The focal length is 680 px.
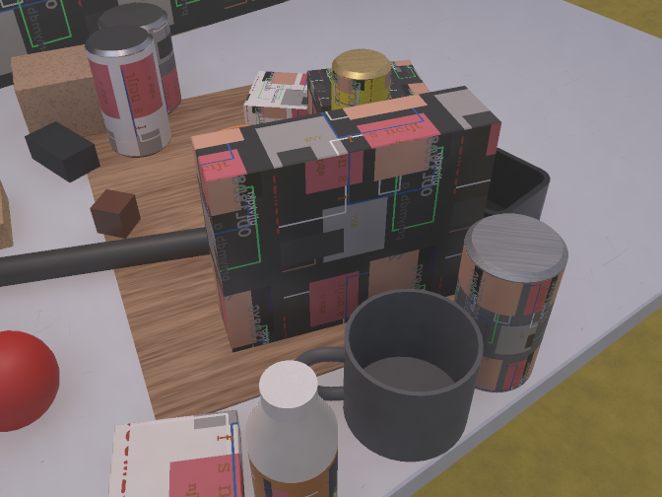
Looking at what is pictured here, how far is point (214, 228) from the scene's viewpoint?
1.443ft

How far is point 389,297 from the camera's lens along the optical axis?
47.4 centimetres

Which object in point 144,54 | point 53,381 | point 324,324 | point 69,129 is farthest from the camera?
point 69,129

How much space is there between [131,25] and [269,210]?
1.144ft

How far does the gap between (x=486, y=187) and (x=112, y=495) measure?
32.7 cm

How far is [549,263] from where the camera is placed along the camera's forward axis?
1.399 ft

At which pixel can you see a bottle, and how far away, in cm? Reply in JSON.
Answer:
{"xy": [292, 436], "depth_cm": 34.9}

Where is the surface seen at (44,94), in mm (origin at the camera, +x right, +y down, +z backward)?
(-299, -161, -704)

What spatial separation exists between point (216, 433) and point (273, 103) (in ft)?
1.382

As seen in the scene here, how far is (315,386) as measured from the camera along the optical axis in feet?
1.133

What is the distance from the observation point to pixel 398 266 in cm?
52.4

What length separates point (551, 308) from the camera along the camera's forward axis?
45.4cm

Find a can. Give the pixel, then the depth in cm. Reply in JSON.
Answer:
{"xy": [509, 293], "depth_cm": 42.8}

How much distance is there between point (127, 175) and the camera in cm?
69.9

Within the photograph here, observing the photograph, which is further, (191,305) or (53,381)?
(191,305)

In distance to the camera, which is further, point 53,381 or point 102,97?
point 102,97

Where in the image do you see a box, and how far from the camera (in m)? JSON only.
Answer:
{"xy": [58, 91], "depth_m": 0.708}

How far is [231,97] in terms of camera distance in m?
0.815

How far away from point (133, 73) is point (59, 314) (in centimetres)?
24.6

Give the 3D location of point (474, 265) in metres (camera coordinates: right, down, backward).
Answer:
(0.091, 0.011, -0.435)
